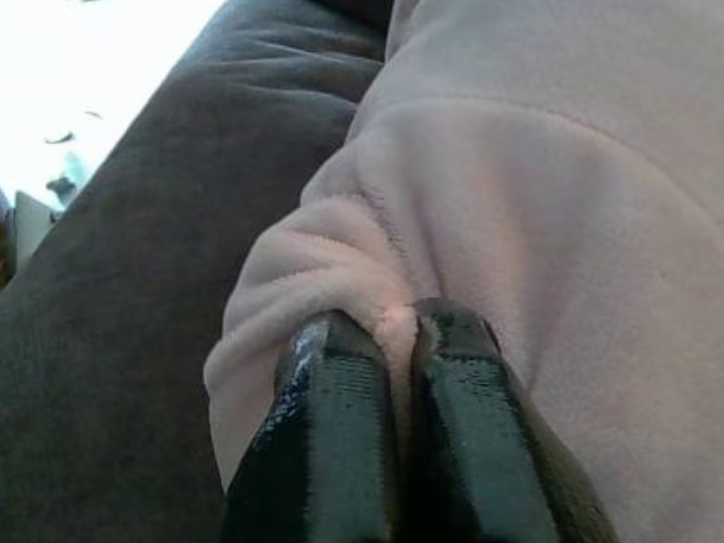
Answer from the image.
Guess how far the point at (633, 378) is from the lens.
Answer:
97mm.
Guess how far the point at (109, 503) is from the lens.
Answer:
238mm.
Guess how far the point at (457, 445) is from the lens.
Answer:
64mm.
